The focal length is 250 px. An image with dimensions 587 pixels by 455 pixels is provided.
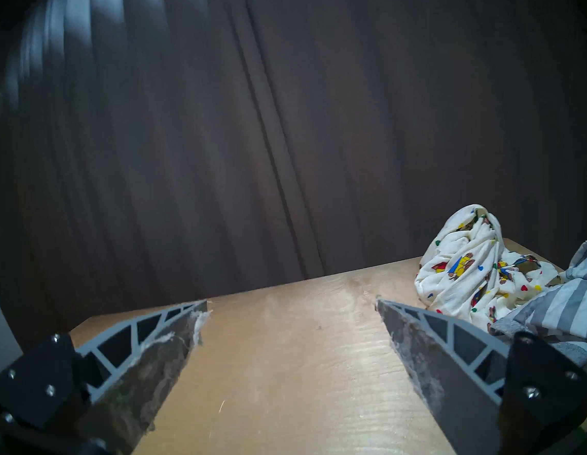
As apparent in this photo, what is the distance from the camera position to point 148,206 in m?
1.120

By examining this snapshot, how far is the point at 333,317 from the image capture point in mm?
414

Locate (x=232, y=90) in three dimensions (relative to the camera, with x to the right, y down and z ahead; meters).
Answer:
(-0.245, -0.545, 0.963)

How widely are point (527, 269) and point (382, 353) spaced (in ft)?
0.826

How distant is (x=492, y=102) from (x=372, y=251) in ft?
2.587

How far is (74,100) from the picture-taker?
106.4 centimetres

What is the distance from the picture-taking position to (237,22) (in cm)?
90.5

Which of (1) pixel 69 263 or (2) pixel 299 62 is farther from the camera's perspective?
(1) pixel 69 263

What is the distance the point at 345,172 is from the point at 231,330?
29.88 inches

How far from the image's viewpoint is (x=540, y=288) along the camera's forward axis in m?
0.251

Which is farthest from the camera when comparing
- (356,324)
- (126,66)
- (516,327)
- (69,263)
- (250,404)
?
(69,263)

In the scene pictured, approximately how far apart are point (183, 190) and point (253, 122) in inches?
16.66

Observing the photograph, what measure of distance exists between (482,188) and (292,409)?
3.666 feet

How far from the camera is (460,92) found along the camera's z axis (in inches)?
34.72

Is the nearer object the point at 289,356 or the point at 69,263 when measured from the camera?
the point at 289,356

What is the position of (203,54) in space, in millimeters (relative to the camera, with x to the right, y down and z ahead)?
(-369, -706, 947)

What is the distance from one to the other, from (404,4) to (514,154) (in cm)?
75.8

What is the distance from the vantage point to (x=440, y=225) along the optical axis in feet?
3.317

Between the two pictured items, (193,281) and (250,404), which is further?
(193,281)

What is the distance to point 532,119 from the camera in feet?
2.740

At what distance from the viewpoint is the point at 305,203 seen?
1042mm

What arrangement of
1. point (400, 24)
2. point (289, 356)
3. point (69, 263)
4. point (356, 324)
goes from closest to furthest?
point (289, 356) → point (356, 324) → point (400, 24) → point (69, 263)

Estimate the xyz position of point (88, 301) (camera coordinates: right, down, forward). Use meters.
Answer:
(-1.224, 0.431, 1.318)
